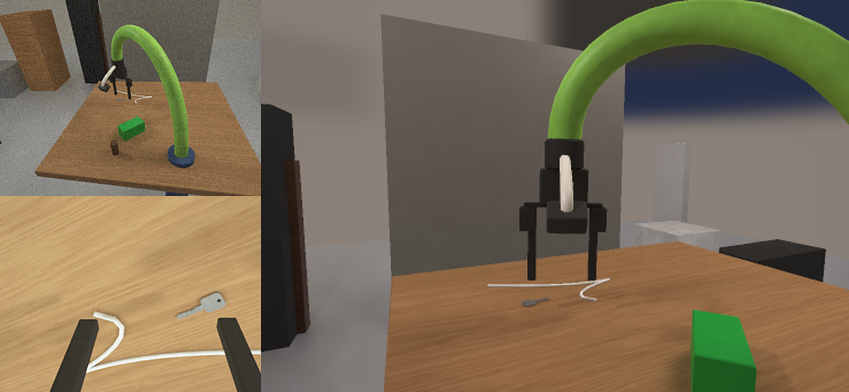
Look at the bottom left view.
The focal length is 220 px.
In this image, how far are the gripper's fingertips from the key at x=206, y=304 in inches? Digits only.
=> 2.7
